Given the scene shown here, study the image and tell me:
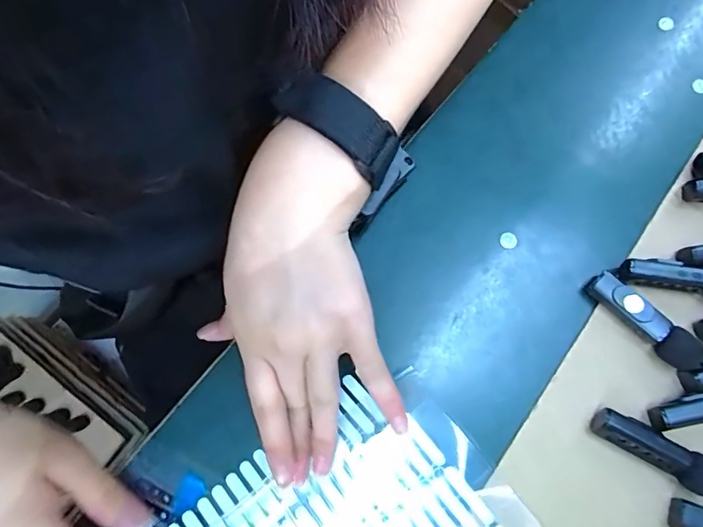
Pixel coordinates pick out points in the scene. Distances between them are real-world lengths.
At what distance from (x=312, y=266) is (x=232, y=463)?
4.86 inches

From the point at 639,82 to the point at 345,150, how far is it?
0.241 m

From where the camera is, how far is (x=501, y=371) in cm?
25.2

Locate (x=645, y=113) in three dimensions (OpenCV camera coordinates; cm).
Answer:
(19.6, -10.0, 29.3)

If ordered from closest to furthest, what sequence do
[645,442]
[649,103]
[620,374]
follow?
1. [645,442]
2. [620,374]
3. [649,103]

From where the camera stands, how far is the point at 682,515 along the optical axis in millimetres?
217

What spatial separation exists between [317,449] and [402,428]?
0.046m

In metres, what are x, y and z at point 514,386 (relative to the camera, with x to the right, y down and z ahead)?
(0.091, 0.069, 0.249)

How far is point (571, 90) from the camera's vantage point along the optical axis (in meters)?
0.314

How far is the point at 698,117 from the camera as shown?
283 millimetres

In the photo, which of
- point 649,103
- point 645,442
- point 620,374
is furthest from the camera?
point 649,103

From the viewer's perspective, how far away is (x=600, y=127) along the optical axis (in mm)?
296

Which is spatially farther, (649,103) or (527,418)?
(649,103)

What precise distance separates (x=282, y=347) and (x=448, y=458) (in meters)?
0.108

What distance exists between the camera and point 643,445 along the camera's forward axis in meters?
0.222

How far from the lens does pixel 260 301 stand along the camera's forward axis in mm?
207

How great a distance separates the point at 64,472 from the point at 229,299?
11.0cm

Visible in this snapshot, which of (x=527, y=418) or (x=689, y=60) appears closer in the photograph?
(x=527, y=418)

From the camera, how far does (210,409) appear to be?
255 mm

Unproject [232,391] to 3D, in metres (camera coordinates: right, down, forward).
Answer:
(-0.065, 0.071, 0.255)

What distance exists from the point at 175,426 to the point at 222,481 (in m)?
0.039

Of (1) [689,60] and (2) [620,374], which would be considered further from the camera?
(1) [689,60]

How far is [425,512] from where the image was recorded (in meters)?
0.233
